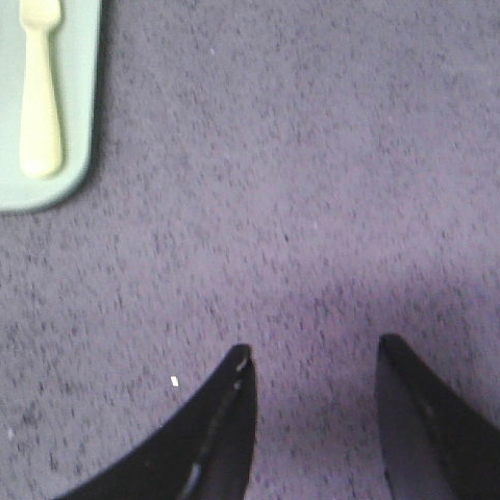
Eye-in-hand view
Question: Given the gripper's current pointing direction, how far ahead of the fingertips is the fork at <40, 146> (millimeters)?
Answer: 200 mm.

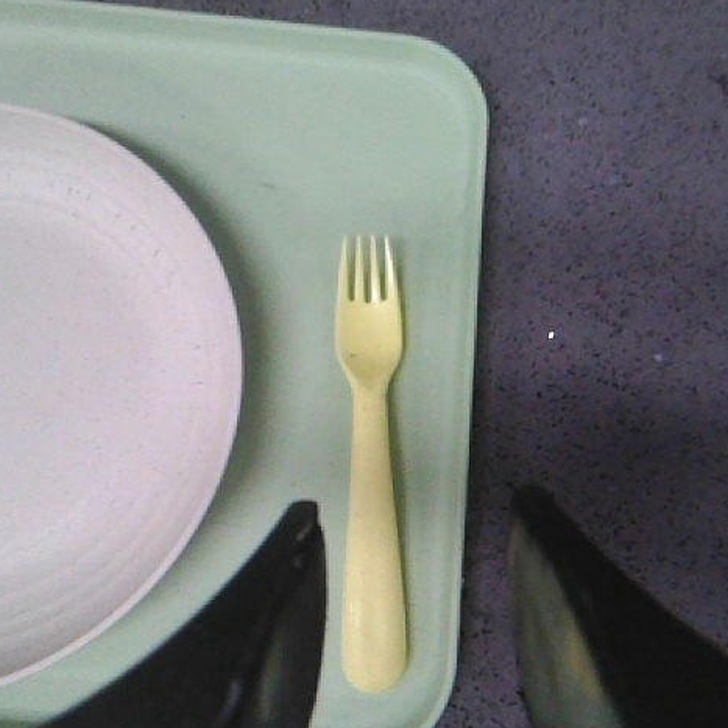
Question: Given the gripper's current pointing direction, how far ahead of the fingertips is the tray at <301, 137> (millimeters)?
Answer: 216 mm.

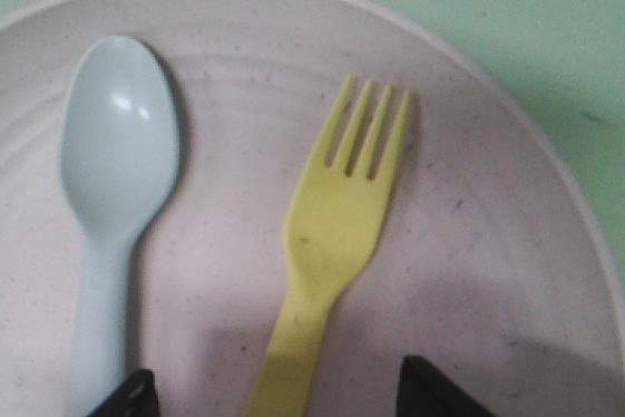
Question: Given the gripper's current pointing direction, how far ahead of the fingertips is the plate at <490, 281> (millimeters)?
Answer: 41 mm.

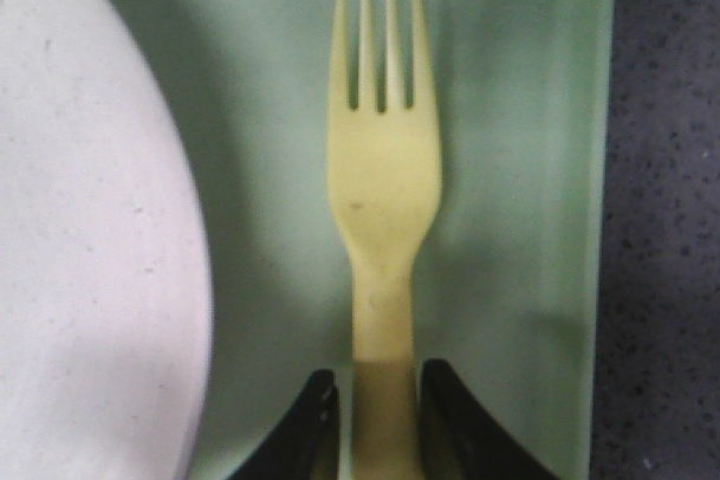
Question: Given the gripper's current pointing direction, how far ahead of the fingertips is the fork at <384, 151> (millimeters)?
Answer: 24 mm.

